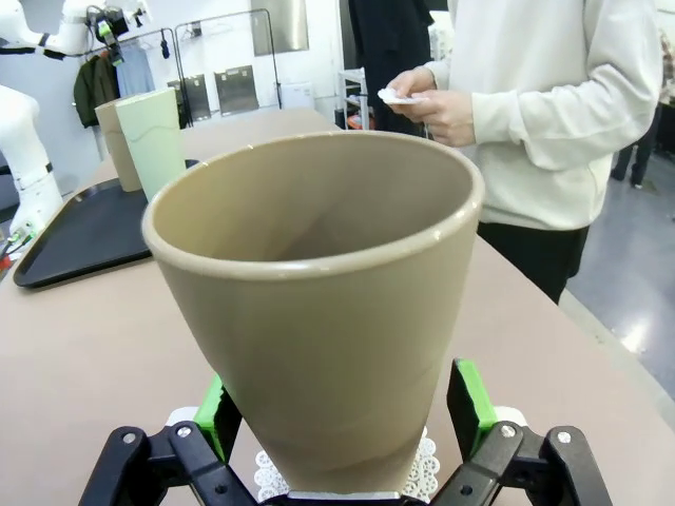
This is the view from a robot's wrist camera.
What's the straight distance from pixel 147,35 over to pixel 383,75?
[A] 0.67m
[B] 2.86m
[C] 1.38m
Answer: [B] 2.86m
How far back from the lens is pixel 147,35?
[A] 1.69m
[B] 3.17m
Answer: [B] 3.17m
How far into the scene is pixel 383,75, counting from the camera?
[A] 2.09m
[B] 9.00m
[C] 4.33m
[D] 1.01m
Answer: [A] 2.09m
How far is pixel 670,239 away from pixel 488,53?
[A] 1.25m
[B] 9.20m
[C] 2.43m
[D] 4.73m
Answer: [C] 2.43m
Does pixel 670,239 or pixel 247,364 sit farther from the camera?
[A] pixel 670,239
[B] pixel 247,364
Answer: [A] pixel 670,239
